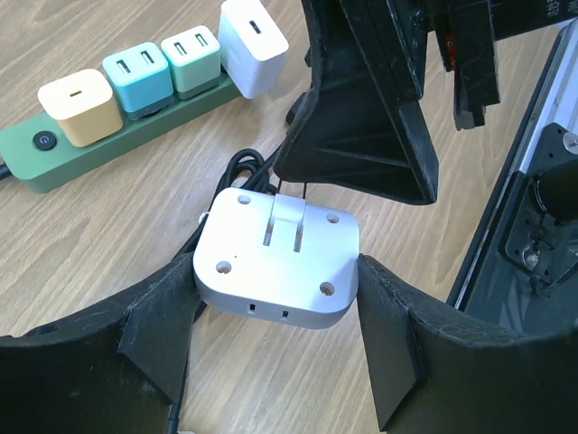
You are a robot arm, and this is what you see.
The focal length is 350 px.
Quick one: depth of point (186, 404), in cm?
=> ~27.2 centimeters
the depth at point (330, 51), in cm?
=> ~10.2 centimeters
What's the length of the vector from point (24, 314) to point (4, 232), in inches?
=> ~2.6 inches
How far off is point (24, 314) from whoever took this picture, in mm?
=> ~260 millimeters
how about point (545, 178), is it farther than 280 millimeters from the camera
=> yes
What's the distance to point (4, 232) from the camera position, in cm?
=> ~27.0 centimeters
